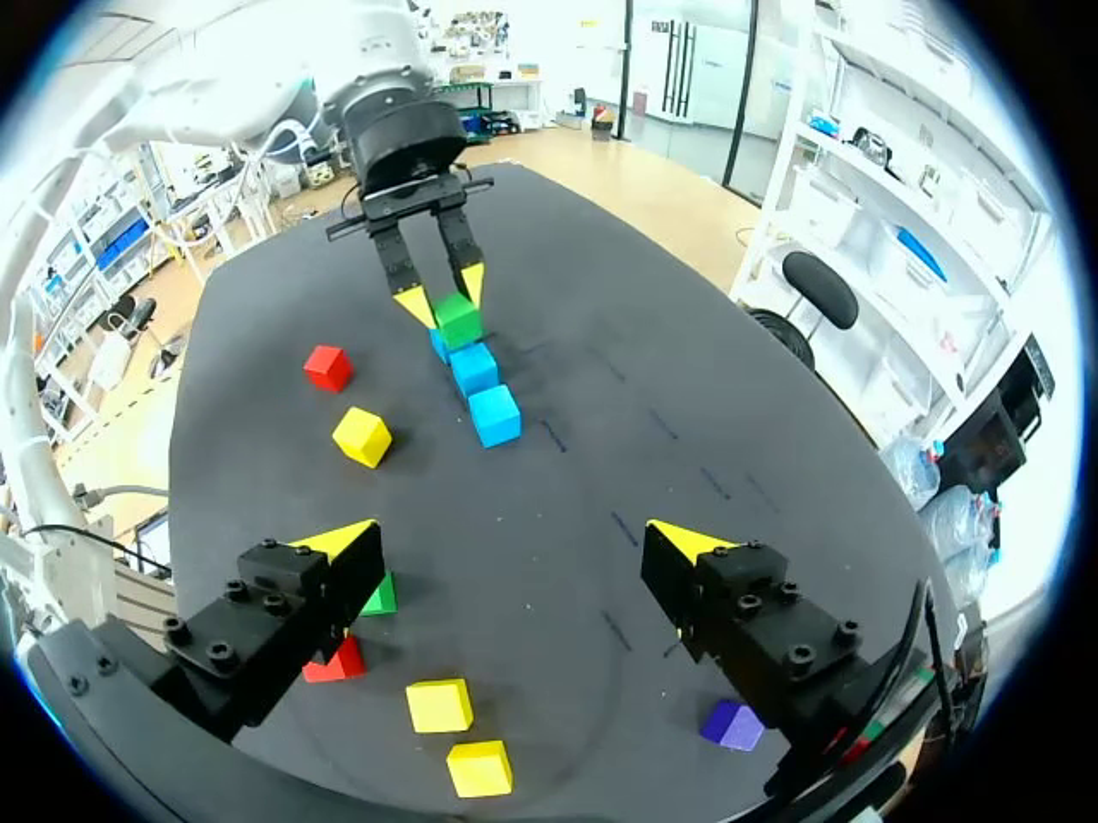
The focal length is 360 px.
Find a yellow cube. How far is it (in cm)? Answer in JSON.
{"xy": [429, 703], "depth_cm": 13.8}
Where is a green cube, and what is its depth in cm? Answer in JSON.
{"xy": [455, 316], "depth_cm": 26.0}
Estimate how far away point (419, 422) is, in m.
0.285
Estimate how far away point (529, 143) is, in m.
3.208
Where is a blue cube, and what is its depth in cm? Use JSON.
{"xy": [498, 419], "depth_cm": 25.2}
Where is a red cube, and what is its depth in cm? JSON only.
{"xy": [330, 369], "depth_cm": 28.6}
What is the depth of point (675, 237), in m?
1.961
